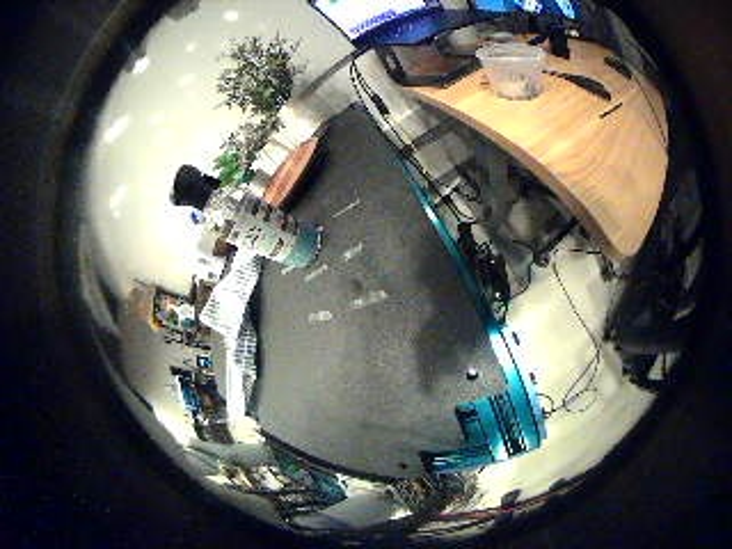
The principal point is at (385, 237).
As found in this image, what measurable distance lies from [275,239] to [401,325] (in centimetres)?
17.8

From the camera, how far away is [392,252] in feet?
0.595

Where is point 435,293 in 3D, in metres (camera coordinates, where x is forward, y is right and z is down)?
(0.141, 0.039, 0.054)

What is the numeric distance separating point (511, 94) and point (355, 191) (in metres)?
0.299

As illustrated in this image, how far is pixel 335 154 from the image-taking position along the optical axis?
37.4 centimetres

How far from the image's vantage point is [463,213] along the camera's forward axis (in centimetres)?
100.8

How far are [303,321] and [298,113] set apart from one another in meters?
0.514

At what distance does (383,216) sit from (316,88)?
62.2cm

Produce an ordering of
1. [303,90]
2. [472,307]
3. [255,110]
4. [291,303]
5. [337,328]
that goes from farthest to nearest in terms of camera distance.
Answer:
[303,90] → [255,110] → [291,303] → [337,328] → [472,307]

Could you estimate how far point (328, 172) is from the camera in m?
0.346

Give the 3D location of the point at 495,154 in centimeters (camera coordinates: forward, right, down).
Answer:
(40.3, 28.9, -21.6)

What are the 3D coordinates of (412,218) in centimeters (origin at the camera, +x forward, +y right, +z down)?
(18.7, 2.4, -1.5)

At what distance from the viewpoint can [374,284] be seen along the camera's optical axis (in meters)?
0.176

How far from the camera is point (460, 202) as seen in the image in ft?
3.461

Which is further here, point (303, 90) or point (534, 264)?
point (534, 264)

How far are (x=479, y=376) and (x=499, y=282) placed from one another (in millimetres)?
765

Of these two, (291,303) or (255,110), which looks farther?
(255,110)

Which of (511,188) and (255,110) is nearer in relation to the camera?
(255,110)

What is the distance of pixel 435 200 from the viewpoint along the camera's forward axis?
3.706 feet

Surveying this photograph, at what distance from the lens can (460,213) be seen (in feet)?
3.232

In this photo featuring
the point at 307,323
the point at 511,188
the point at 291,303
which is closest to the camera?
the point at 307,323

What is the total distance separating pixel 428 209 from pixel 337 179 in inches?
7.96

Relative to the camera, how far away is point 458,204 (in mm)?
1057
